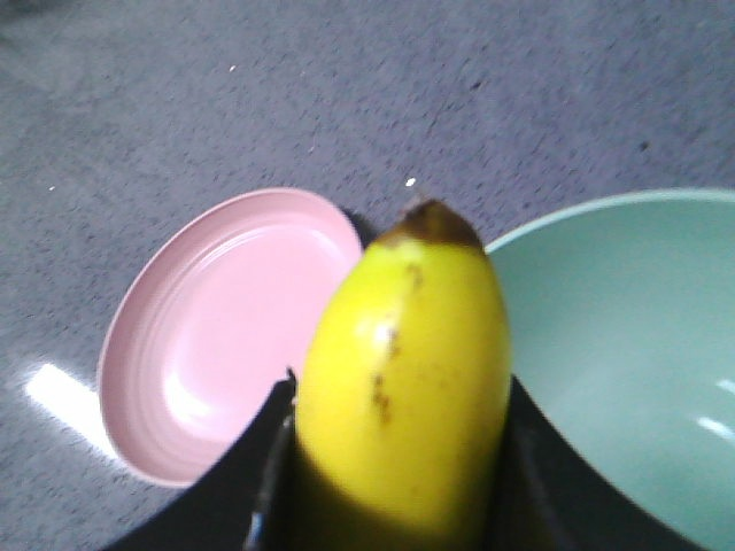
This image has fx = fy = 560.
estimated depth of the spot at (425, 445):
8.2 cm
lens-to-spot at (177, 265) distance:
42.0 cm
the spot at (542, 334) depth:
24.8 cm
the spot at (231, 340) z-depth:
38.1 cm
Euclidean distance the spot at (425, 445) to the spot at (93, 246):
50.8 cm
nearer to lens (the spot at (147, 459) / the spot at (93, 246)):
The spot at (147, 459)
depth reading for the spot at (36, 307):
50.3 cm
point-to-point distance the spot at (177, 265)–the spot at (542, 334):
28.1 cm
